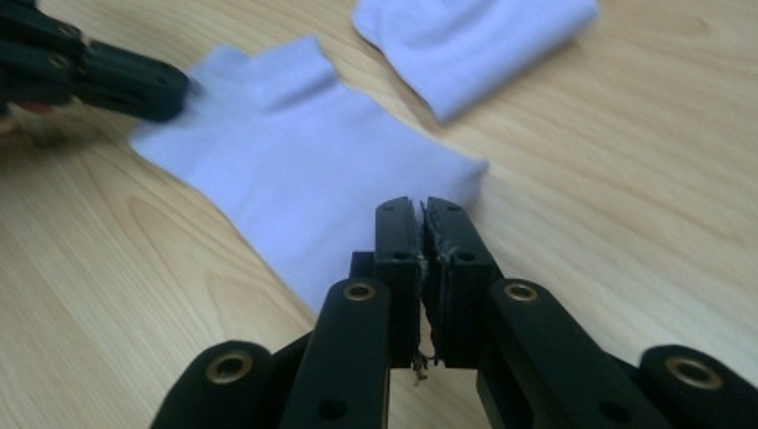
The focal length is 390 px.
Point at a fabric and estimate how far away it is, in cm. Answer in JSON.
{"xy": [283, 143], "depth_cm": 17.2}
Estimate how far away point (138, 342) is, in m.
0.15
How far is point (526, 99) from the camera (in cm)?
17.1
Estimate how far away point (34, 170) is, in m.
0.19
